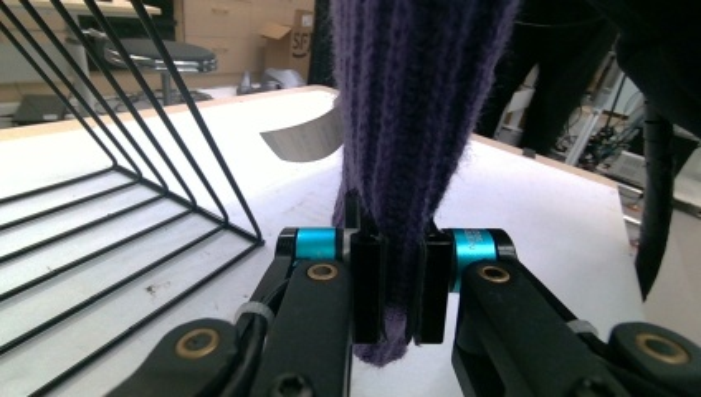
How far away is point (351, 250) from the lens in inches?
3.21

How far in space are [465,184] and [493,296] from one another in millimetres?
358

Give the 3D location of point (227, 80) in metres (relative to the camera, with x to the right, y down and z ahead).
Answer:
(-1.032, -0.987, 2.991)

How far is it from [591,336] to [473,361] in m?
0.022

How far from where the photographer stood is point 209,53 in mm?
1189

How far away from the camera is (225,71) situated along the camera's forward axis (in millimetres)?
2965

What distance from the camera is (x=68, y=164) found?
0.299m

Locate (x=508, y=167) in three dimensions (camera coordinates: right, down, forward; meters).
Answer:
(0.211, -0.041, 0.479)

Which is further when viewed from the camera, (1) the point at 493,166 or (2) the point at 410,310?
(1) the point at 493,166

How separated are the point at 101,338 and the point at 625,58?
38.4 centimetres

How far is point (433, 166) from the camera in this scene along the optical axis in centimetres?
7.4

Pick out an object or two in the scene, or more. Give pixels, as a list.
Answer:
- black wire rack (124, 166)

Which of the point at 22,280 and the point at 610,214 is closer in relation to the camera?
the point at 22,280

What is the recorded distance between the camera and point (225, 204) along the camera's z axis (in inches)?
11.25

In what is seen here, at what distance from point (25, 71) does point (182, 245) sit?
1.824 m

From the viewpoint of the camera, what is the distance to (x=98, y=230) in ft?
0.763

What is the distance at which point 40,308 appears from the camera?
0.178m
